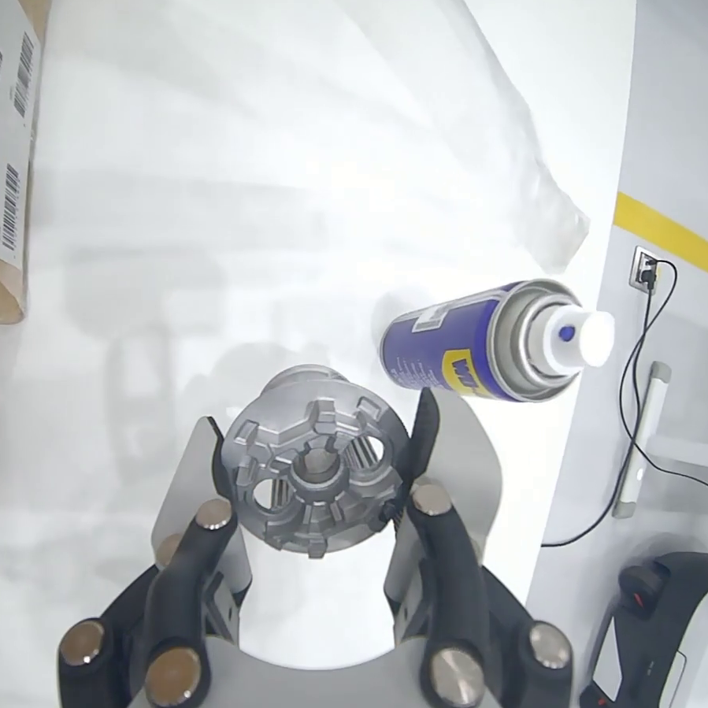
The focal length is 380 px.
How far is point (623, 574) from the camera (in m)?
1.150
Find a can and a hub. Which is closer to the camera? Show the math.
Can: at (469, 351), depth ≈ 13.9 cm
Hub: at (313, 489), depth ≈ 10.6 cm
Depths: 10.6 < 13.9
Closer to the camera: hub
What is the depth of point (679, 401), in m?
1.156
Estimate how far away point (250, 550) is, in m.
0.214
